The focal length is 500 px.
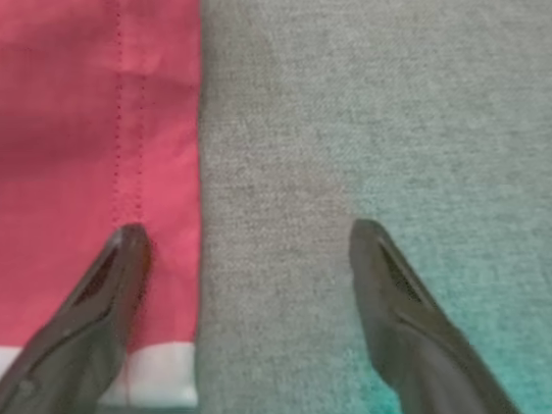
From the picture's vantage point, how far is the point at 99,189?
10.3cm

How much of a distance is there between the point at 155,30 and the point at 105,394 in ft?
0.25

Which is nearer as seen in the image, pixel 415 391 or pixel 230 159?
pixel 415 391

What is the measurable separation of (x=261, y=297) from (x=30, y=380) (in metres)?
0.04

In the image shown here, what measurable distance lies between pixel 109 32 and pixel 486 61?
0.307 feet

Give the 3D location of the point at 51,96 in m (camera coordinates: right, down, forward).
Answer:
(-0.045, -0.022, 0.098)

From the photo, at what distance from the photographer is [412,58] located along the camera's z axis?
0.13 meters

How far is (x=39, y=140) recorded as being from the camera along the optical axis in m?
0.10

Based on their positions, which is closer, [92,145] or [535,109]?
[92,145]

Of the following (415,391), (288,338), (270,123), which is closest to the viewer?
(415,391)

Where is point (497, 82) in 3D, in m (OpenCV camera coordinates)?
(0.055, -0.031, 0.129)

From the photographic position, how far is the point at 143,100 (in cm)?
10.8

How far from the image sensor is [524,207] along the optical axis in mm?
111

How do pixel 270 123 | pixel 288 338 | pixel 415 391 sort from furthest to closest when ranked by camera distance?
pixel 270 123
pixel 288 338
pixel 415 391

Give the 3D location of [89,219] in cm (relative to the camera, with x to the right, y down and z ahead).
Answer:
(-3.8, 0.3, 10.1)

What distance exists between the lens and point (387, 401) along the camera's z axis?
0.09 metres

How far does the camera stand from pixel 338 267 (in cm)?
10.3

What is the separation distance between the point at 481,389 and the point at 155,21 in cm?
9.3

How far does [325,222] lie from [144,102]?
4.7cm

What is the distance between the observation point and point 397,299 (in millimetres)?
86

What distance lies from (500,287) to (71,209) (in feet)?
0.28

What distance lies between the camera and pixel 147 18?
10.7 centimetres

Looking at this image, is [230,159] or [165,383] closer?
[165,383]
